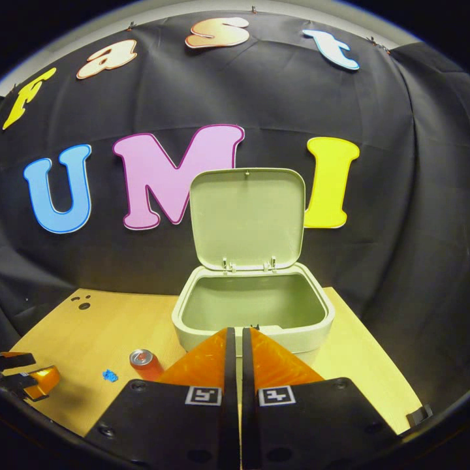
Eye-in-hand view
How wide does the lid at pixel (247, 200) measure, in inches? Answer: around 7.7 inches
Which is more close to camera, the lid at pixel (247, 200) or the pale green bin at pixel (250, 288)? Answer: the lid
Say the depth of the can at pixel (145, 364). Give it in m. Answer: around 0.317 metres
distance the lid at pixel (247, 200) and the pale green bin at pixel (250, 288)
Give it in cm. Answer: around 19.9 centimetres
